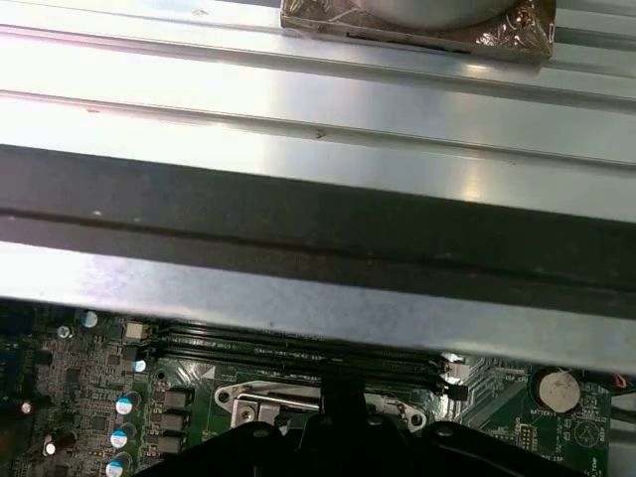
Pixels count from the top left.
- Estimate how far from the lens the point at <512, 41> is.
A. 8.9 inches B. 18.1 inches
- A.
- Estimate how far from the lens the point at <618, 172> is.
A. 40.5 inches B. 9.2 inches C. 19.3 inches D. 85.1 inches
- B.
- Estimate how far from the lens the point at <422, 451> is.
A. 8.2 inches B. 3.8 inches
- B.
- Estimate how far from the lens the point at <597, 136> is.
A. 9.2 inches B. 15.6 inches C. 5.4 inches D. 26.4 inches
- A.
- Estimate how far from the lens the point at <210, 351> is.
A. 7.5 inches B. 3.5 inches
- A.
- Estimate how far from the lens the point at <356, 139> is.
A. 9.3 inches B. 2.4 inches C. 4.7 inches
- A.
